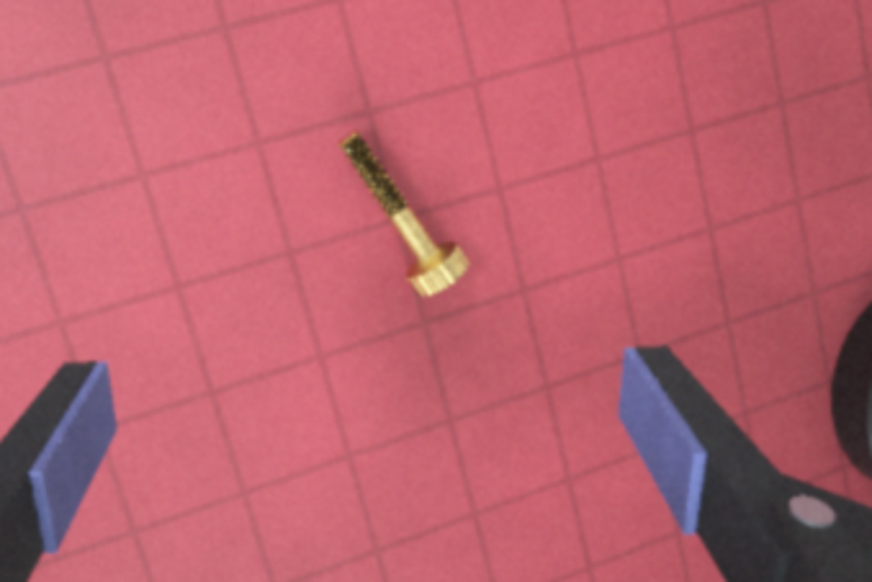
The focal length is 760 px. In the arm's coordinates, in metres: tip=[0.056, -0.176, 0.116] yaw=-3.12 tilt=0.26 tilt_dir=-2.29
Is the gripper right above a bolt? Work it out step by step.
Bolt: at (430, 258)
Going straight down, the gripper lands at: (300, 258)
Gap right in the image ≈ 0.039 m
Gap up in the image ≈ 0.000 m
Image right, in the arm's axes = (cos(yaw), sin(yaw)) = (cos(-3.12), sin(-3.12)) = (-1.000, -0.022)
Image up, in the arm's axes = (-sin(yaw), cos(yaw)) = (0.022, -1.000)
Move = gap right · image right + gap up · image up = 0.039 · (-1.000, -0.022) + 0.000 · (0.022, -1.000) = (-0.039, -0.001) m
Goal = tip + move = (0.056, -0.176) + (-0.039, -0.001) = (0.017, -0.177) m
Distance to move = √((-0.039)² + (-0.001)²) = 0.039 m
Lined up (within 0.02 m)? 0.039 ≥ 0.02, so no
